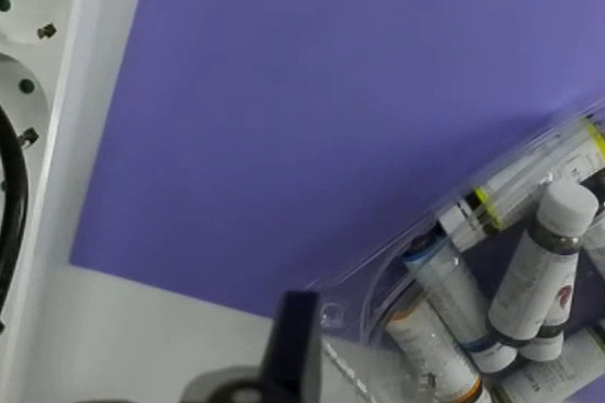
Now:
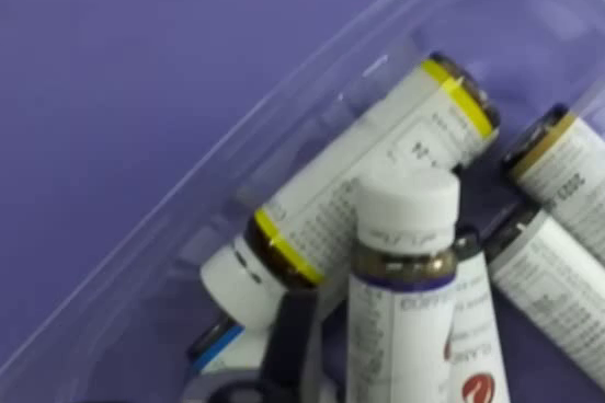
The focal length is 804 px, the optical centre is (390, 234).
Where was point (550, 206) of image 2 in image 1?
out of view
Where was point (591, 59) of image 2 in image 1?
out of view
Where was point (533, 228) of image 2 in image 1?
out of view
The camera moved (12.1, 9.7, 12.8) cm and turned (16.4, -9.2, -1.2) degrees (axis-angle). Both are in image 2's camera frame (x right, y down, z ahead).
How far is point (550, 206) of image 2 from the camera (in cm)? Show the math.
In image 1: out of view, so can't triangulate
Estimated depth ≈ 21.2 cm
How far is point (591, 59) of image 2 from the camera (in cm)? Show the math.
In image 1: out of view, so can't triangulate
Estimated depth ≈ 23.0 cm
